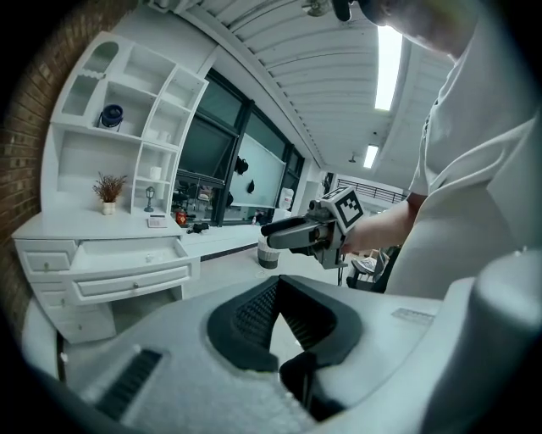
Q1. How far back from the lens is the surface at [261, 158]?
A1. ~98.2 inches

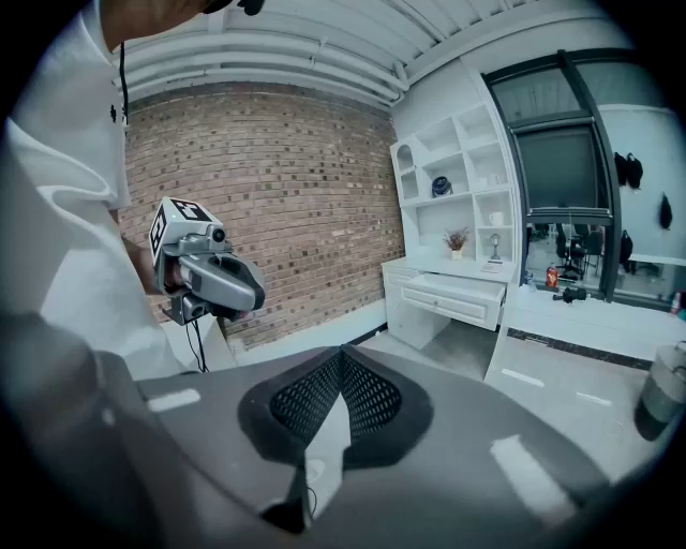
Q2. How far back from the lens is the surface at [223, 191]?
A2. ~35.3 inches

